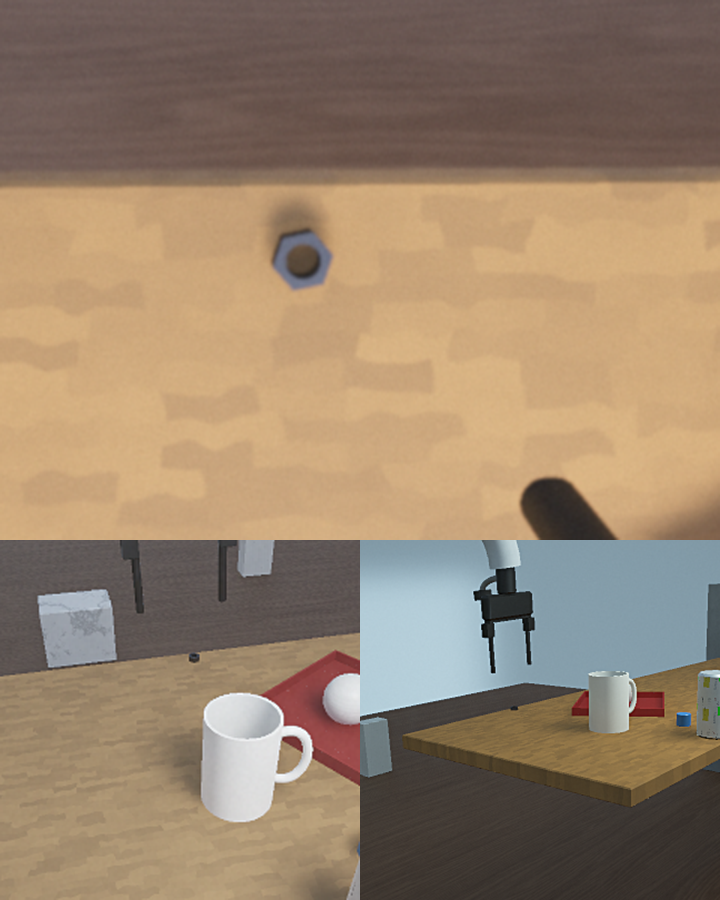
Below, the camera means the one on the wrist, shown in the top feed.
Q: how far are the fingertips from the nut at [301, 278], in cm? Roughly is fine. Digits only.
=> 10
